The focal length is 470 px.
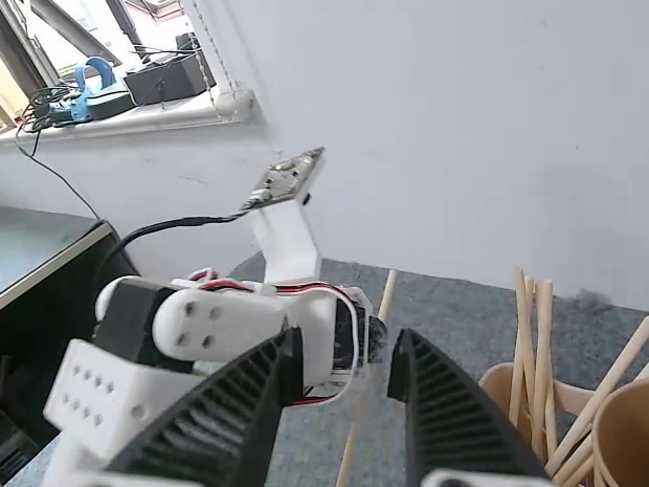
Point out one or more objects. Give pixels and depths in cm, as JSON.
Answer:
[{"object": "paper cup", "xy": [632, 436], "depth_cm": 21.8}]

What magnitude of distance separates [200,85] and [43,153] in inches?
25.67

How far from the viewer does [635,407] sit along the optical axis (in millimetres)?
213

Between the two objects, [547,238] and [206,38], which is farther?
[206,38]

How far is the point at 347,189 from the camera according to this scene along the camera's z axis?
60.4cm

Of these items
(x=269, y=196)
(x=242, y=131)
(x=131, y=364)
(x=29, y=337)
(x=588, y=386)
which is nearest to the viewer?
(x=131, y=364)

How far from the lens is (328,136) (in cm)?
56.5

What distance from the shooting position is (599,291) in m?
0.482

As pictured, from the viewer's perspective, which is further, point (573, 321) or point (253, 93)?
point (253, 93)

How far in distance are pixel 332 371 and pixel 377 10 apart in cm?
35.1

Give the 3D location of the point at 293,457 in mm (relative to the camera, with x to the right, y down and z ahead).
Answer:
(-31, 212, 470)

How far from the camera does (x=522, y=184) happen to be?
18.01 inches

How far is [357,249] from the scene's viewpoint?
0.668 meters

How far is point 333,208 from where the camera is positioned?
2.110 feet

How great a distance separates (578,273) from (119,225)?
0.983 metres

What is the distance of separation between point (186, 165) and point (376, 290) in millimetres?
386

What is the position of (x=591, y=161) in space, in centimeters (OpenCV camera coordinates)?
(23.2, -7.1, 40.5)

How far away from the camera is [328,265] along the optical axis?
71.3 cm
